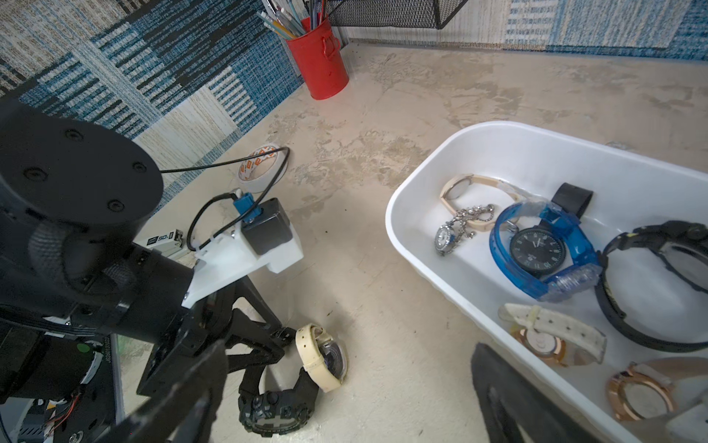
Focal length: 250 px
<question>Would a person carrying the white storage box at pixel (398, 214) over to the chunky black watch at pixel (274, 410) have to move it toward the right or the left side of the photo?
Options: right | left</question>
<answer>left</answer>
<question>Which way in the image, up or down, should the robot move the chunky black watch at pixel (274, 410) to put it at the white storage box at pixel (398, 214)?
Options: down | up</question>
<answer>up</answer>
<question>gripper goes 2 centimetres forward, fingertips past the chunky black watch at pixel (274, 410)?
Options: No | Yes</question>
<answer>No</answer>
